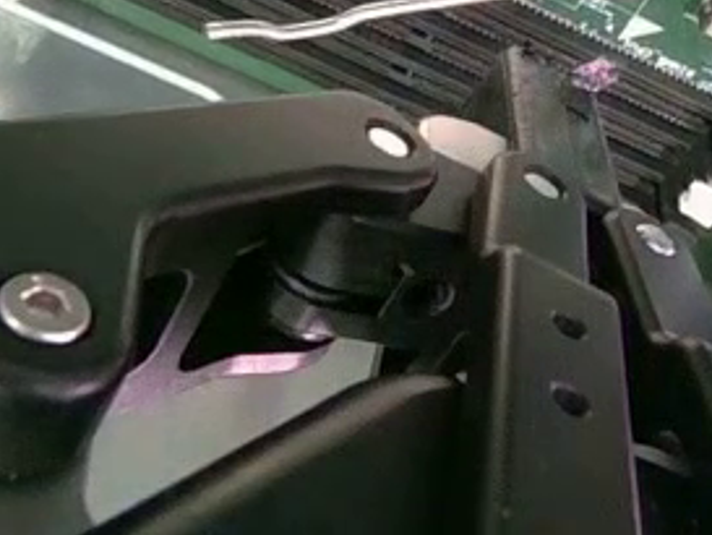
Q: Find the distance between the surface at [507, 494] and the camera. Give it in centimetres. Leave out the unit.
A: 7.1
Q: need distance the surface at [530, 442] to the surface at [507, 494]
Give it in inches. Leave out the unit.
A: 0.3
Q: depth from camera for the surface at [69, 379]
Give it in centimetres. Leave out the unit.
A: 7.1
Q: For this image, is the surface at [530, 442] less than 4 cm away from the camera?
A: No
